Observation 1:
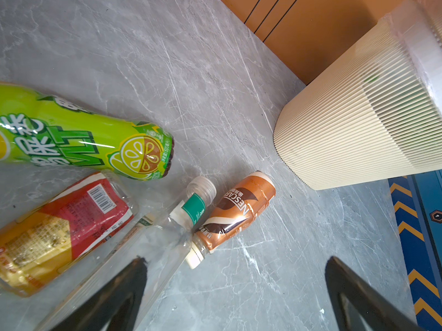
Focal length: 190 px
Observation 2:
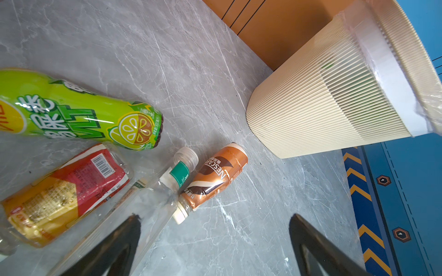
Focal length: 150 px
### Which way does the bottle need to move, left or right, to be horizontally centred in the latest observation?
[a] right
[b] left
[a]

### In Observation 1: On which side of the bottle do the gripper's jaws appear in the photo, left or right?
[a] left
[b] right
[b]

